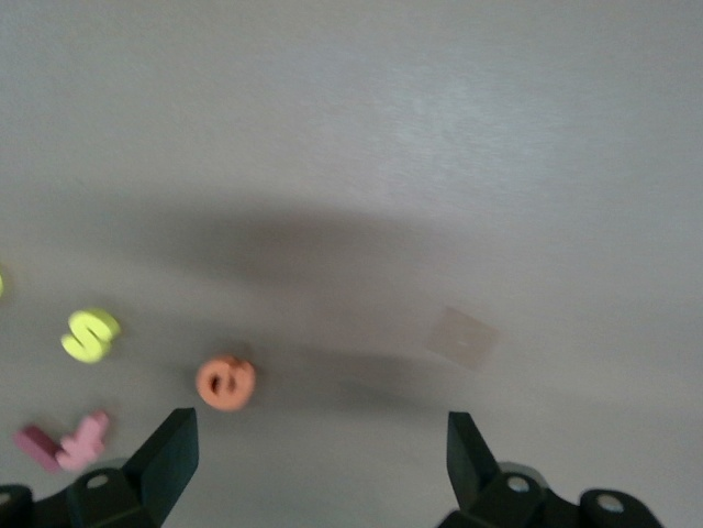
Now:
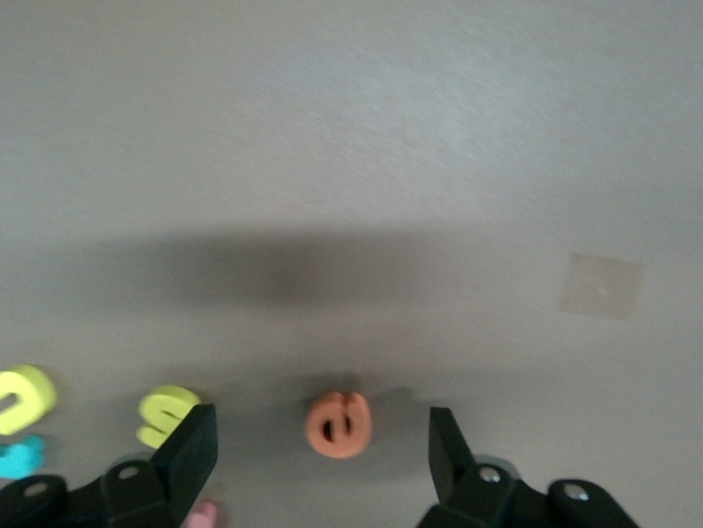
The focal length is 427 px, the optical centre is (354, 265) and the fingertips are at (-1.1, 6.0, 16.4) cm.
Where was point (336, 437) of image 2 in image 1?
[220, 391]
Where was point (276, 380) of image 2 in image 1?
[186, 331]
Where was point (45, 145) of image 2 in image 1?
[55, 89]
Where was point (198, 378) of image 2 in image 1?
[125, 311]
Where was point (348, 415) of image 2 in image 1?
[234, 377]
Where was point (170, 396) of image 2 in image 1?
[98, 319]
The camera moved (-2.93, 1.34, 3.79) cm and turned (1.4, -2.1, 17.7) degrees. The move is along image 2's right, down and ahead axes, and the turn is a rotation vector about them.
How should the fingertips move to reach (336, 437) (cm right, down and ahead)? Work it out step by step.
Match in image 1: (220, 391)
Lens distortion: small
Without the rotation = (220, 391) rotated by (-1.4, 2.1, -17.7) degrees = (282, 434)
Parallax in x = 282 − 336 = -54 px
Pixels from centre = 282 − 354 = -72 px
Depth = (focal length × move right − pixels from centre × move ahead) / parallax = (427 × (-2.93) − (-72) × 3.79) / (-54) = (-1251.11 − (-272.88)) / (-54) = -978.23 / (-54) = 18.1 cm
Right of the camera = (x − centre x) × depth / focal length = (336 − 354) × 18.1 / 427 = -0.8 cm
Down from the camera = (y − centre y) × depth / focal length = (437 − 265) × 18.1 / 427 = 7.3 cm
Offset = (right, down, depth) − fingertips = (-0.8, 7.3, 18.1) − (-1.1, 6.0, 16.4) = (0.3, 1.3, 1.7) cm
Between the fingers? no
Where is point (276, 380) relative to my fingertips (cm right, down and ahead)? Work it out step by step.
Match in image 1: (186, 331)
Lens distortion: small
Without the rotation = (186, 331) rotated by (-1.4, 2.1, -17.7) degrees = (232, 386)
Parallax in x = 232 − 276 = -44 px
Pixels from centre = 232 − 354 = -122 px
Depth = (focal length × move right − pixels from centre × move ahead) / parallax = (427 × (-2.93) − (-122) × 3.79) / (-44) = (-1251.11 − (-462.38)) / (-44) = -788.73 / (-44) = 17.9 cm
Right of the camera = (x − centre x) × depth / focal length = (276 − 354) × 17.9 / 427 = -3.3 cm
Down from the camera = (y − centre y) × depth / focal length = (380 − 265) × 17.9 / 427 = 4.8 cm
Offset = (right, down, depth) − fingertips = (-3.3, 4.8, 17.9) − (-1.1, 6.0, 16.4) = (-2.2, -1.2, 1.5) cm
Between the fingers? no
